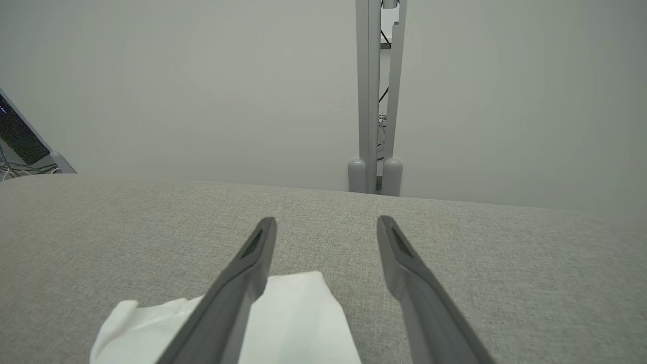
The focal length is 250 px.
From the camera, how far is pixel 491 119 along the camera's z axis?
0.422 m

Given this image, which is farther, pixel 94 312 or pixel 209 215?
pixel 209 215

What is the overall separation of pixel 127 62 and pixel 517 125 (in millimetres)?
768

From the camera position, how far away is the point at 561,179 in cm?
45.1

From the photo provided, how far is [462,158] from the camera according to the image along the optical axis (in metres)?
0.482

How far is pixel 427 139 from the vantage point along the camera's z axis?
1.568 feet

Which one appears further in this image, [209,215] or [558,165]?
[558,165]

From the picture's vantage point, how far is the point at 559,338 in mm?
133

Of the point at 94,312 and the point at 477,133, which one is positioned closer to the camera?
the point at 94,312

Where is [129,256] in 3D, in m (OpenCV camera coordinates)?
(-0.158, 0.062, 0.204)

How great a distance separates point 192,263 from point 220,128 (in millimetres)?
441

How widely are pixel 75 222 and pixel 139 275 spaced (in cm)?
13.4

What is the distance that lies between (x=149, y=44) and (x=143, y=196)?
0.372 metres

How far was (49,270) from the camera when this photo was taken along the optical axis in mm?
198

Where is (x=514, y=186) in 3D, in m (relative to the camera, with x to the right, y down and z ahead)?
(0.383, 0.010, 0.486)

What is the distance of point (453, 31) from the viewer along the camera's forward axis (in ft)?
1.186

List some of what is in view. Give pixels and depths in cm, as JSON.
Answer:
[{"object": "grey metal post", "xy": [374, 95], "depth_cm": 44.8}]

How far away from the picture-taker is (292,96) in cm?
48.1
